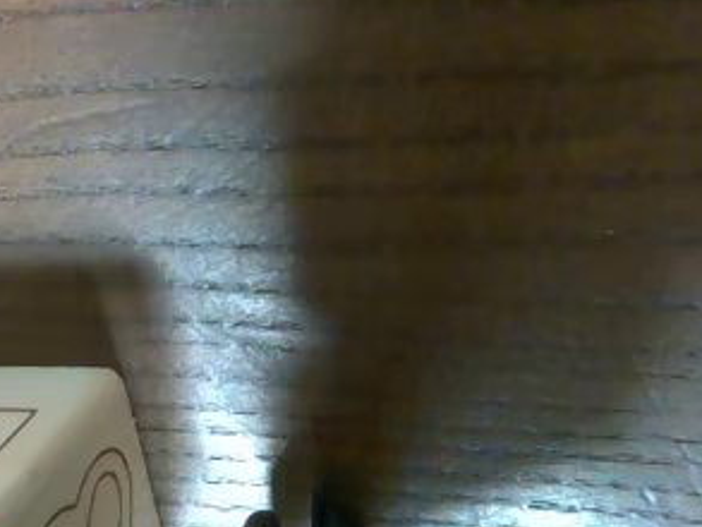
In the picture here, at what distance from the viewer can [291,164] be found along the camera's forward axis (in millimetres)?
79

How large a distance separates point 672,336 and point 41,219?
6.9 cm

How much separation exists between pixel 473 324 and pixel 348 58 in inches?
1.18

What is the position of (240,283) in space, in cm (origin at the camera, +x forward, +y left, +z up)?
(8.6, 1.2, -0.2)

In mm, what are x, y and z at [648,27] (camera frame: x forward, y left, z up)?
(69, -25, 20)

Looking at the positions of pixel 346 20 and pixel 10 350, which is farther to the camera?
pixel 10 350

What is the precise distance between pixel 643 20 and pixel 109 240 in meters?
0.058

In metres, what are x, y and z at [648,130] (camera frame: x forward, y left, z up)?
(0.072, -0.026, 0.012)

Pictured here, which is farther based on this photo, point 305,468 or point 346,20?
point 305,468

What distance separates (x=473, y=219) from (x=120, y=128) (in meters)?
0.038

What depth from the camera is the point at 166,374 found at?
9.2cm

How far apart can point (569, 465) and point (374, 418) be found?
2.2 cm

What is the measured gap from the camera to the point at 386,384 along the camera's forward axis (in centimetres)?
8.7

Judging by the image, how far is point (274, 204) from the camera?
0.081 meters

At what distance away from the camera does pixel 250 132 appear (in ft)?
0.258

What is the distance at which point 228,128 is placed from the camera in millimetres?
79

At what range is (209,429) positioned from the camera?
0.094 meters

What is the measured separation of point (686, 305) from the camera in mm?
78

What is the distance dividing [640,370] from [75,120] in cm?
6.4

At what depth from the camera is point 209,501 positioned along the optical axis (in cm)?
9.8
